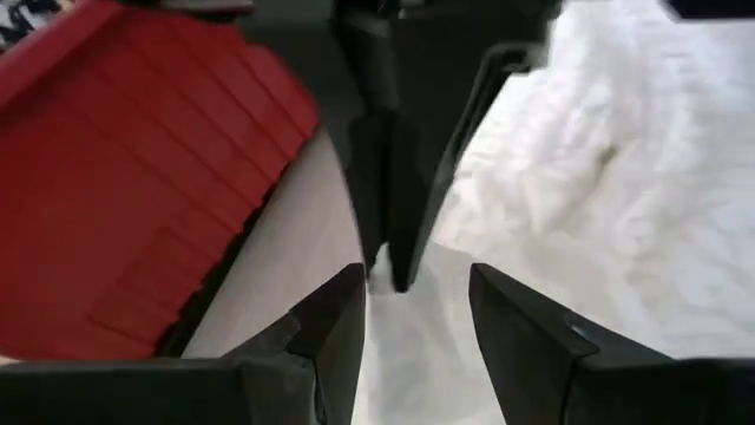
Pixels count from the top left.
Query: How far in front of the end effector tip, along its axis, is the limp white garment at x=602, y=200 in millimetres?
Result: about 127 millimeters
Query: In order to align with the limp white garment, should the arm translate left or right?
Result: right
